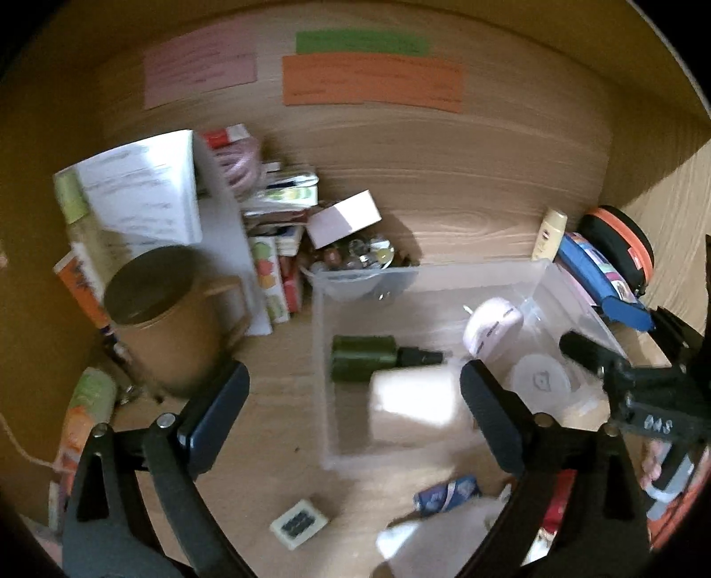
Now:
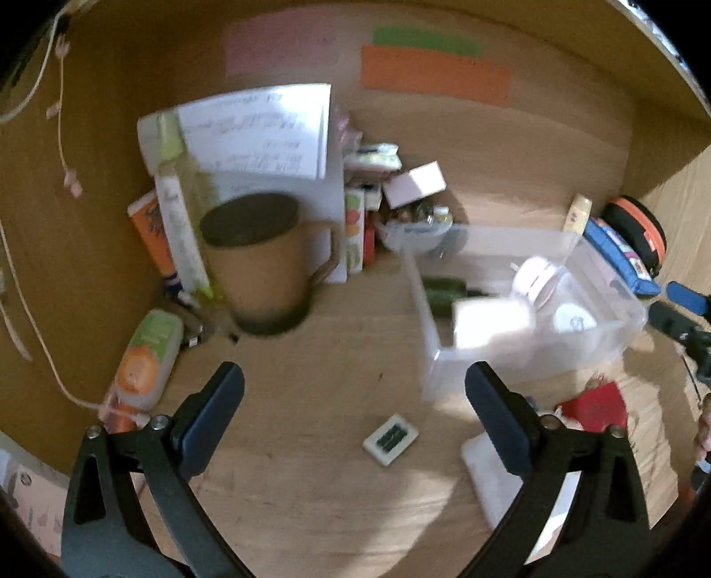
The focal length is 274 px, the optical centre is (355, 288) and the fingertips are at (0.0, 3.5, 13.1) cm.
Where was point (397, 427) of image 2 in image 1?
[304, 513]
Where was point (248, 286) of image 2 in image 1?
[154, 357]
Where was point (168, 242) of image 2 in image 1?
[96, 297]
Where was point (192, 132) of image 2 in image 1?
[89, 191]
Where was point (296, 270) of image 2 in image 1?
[202, 334]
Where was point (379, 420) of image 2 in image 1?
[289, 502]
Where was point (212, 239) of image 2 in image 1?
[112, 314]
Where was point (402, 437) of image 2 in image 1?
[309, 524]
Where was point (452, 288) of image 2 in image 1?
[378, 348]
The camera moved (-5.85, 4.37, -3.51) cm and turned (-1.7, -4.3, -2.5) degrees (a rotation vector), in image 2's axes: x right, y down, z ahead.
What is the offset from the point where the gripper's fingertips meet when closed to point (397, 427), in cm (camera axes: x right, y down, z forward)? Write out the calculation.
Match in image 1: (304, 513)
Lens distortion: too large to triangulate
Depth by eye ≈ 17.4 cm
Right of the camera ≈ 2.9 cm
Down from the camera ≈ 9.7 cm
Offset = (right, down, depth) − fingertips = (2.9, 9.7, 17.4) − (0.0, 3.5, 13.1) = (2.9, 6.2, 4.3) cm
If I closed now, would that point be between the fingertips? no
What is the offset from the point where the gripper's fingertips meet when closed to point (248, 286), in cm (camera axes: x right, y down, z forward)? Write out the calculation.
Match in image 1: (154, 357)
Lens distortion: too large to triangulate
Depth by eye ≈ 21.1 cm
Right of the camera ≈ -8.8 cm
Down from the camera ≈ -0.2 cm
Offset = (right, down, depth) − fingertips = (-8.8, -0.2, 21.1) − (0.0, 3.5, 13.1) = (-8.8, -3.7, 8.0) cm
If I closed now, would that point be between the fingertips? no
